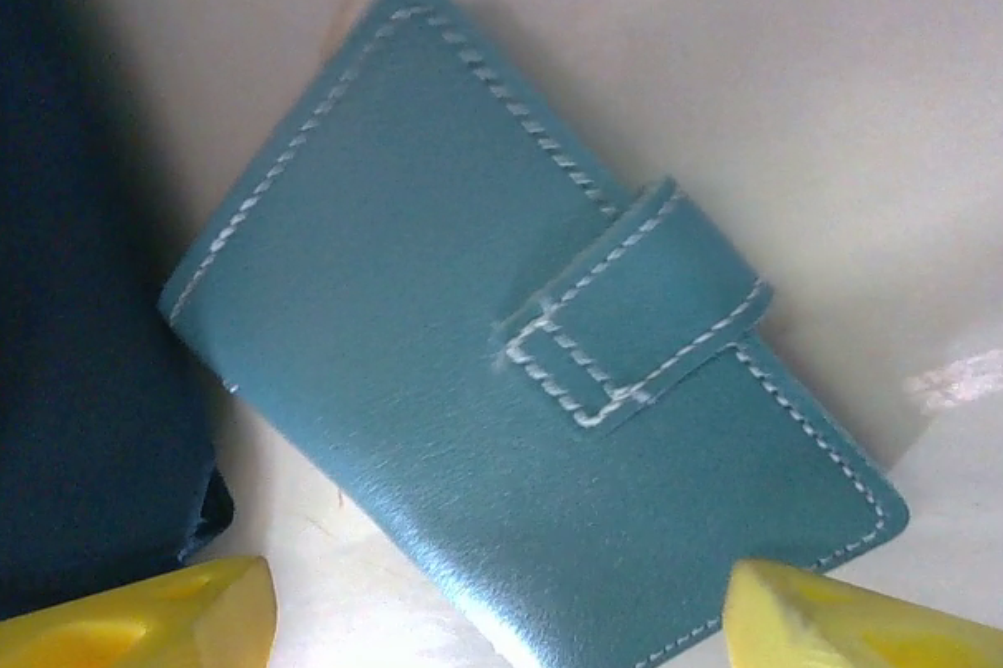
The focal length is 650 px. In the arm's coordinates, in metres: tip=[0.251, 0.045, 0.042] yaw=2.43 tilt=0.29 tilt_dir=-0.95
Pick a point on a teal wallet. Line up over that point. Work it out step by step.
Teal wallet: pixel (528, 391)
Where the gripper would land: (524, 531)
Offset right in the picture ~ 0.000 m
Offset up in the picture ~ 0.025 m
Picture right, in the arm's axes = (cos(yaw), sin(yaw)) = (cos(2.43), sin(2.43)) = (-0.757, 0.653)
Picture up, in the arm's axes = (-sin(yaw), cos(yaw)) = (-0.653, -0.757)
Move = offset right * picture right + offset up * picture up = 0.000 * (-0.757, 0.653) + 0.025 * (-0.653, -0.757) = (-0.016, -0.019) m
New position = tip + move = (0.251, 0.045) + (-0.016, -0.019) = (0.235, 0.026) m
Length of the move = sqrt((-0.016)**2 + (-0.019)**2) = 0.025 m
Lined up before the move (within 0.02 m)? 0.025 >= 0.02, so no
